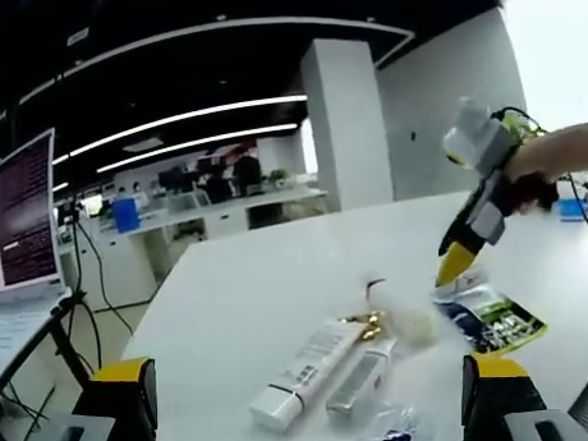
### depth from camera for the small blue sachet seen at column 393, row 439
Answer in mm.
158

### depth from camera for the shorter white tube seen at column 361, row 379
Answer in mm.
213

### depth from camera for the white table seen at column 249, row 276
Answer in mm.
620

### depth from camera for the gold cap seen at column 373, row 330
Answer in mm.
325

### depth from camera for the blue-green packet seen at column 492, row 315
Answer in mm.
277

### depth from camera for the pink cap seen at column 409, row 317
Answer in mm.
340

